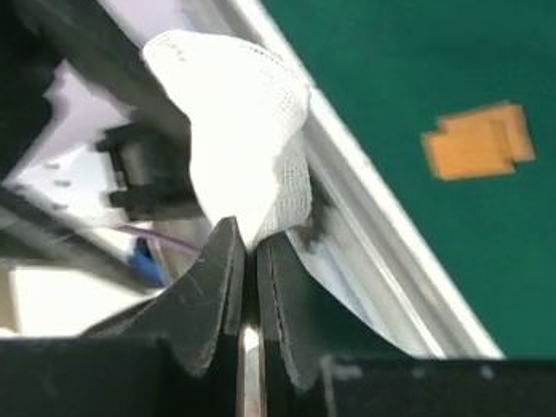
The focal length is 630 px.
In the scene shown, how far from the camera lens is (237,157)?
0.442ft

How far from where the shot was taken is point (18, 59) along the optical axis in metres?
0.19

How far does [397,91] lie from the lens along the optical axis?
0.36m

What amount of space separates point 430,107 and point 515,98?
0.213 feet

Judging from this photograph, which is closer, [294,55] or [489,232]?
[489,232]

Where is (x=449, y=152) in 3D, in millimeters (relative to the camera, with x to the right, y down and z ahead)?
(90, -30, 331)

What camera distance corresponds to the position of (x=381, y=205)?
425mm

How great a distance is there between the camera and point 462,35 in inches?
11.69

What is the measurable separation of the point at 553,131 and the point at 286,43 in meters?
0.28

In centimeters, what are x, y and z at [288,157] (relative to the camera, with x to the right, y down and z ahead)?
(0.2, -1.1, 13.8)

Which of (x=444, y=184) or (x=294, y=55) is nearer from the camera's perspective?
(x=444, y=184)

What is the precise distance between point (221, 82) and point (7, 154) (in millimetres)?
105

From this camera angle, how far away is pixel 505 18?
26.8 cm

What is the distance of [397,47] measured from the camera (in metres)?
0.35

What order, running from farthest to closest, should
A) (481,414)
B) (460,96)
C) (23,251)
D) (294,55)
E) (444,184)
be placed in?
(294,55), (444,184), (460,96), (23,251), (481,414)

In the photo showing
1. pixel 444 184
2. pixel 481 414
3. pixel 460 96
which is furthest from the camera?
pixel 444 184

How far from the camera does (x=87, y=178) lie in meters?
0.49

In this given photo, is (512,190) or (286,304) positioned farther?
(512,190)

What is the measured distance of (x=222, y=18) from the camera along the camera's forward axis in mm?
632

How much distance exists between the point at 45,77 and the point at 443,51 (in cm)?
20.0

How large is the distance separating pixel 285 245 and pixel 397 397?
0.289ft

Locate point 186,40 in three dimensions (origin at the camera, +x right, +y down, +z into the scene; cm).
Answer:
(-1.8, -3.3, 12.0)

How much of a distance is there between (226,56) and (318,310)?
0.05 m
